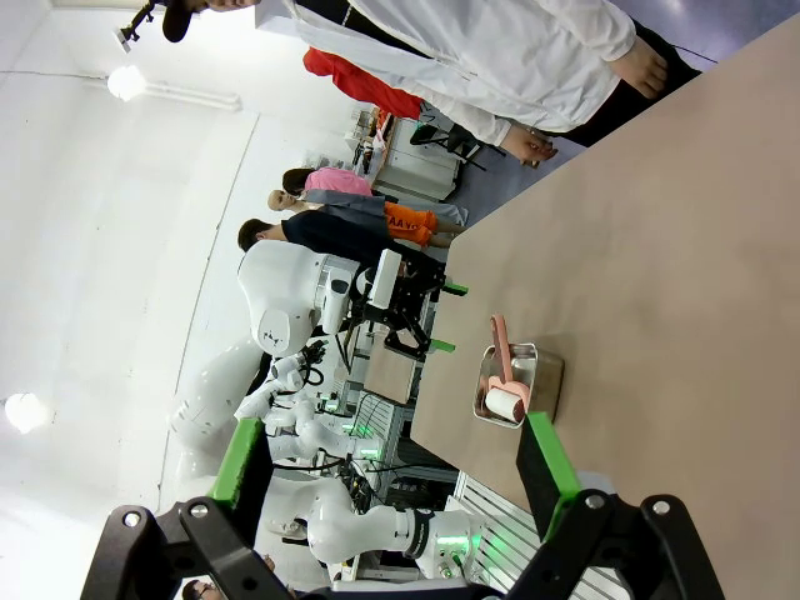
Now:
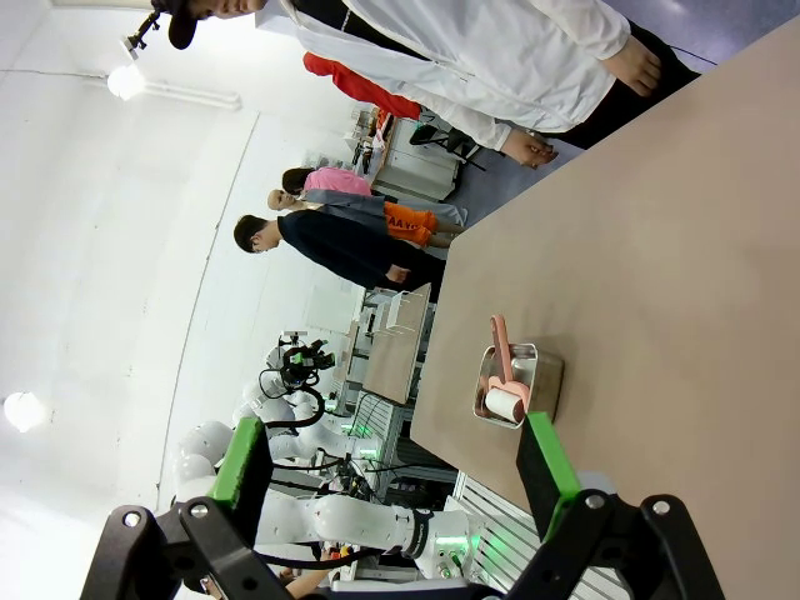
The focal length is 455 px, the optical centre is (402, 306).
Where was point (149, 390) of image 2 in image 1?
[150, 391]
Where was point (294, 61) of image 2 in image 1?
[294, 62]
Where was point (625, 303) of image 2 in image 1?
[625, 302]
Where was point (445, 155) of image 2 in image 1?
[446, 155]
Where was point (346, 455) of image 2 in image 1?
[347, 455]
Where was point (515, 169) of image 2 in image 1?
[516, 169]
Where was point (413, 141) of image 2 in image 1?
[413, 141]
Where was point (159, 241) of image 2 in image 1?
[159, 242]
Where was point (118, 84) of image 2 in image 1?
[118, 85]
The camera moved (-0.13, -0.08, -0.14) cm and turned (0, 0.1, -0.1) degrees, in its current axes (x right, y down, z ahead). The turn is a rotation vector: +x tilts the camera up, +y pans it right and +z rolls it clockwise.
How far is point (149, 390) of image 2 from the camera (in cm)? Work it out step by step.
Match in image 1: (150, 391)
Lens distortion: too large to triangulate
Depth by eye ≈ 464.5 cm
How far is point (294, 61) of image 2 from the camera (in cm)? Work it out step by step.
Match in image 1: (294, 62)
Lens distortion: too large to triangulate
Depth by eye ≈ 435.6 cm
